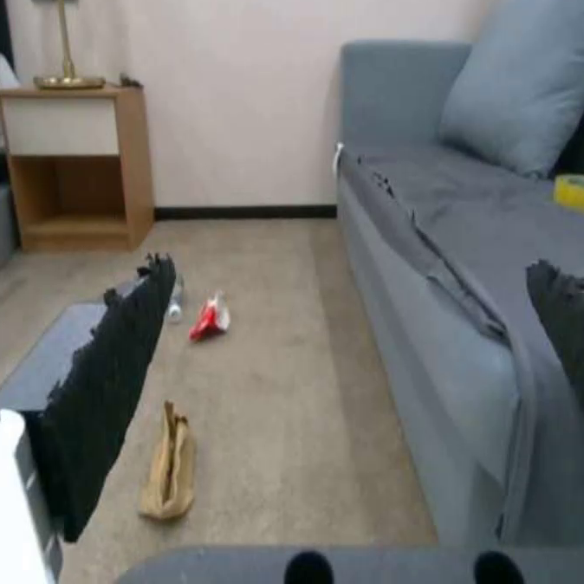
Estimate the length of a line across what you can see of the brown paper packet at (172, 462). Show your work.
Physical size ~ 7.5 cm
Opposite edges: (152, 457), (194, 468)
Apparent size = sqrt((194 - 152)**2 + (468 - 457)**2) = 43 px
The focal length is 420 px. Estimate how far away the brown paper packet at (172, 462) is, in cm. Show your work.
Depth = focal length * physical size / apparent size = 420 * 7.5 / 43 = 73.3 cm
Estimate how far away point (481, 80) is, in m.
1.390
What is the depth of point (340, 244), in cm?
169.8
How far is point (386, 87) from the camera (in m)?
1.688
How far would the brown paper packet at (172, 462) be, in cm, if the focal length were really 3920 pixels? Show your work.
Depth = focal length * physical size / apparent size = 3920 * 7.5 / 43 = 683.7 cm
